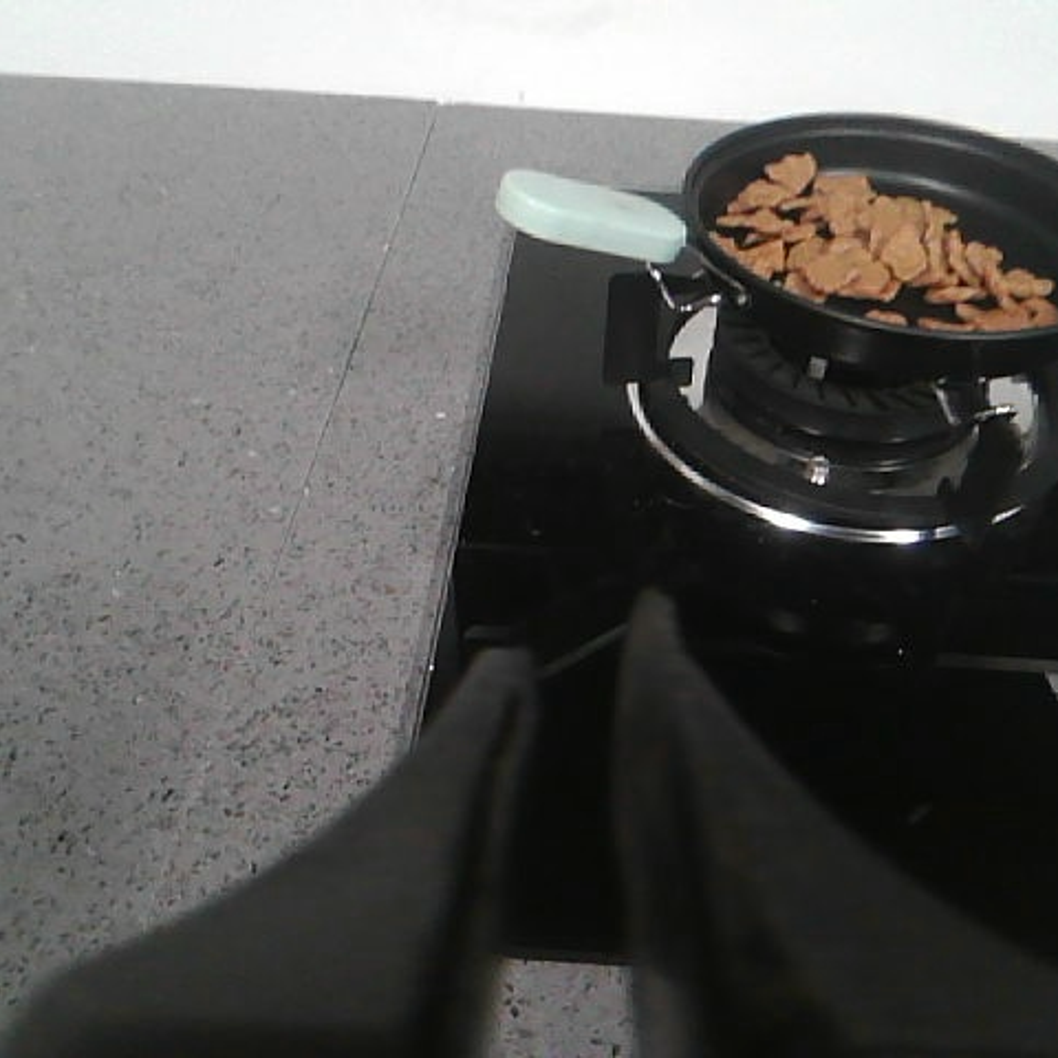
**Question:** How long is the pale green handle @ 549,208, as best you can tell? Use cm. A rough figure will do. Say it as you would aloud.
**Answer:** Six centimetres.

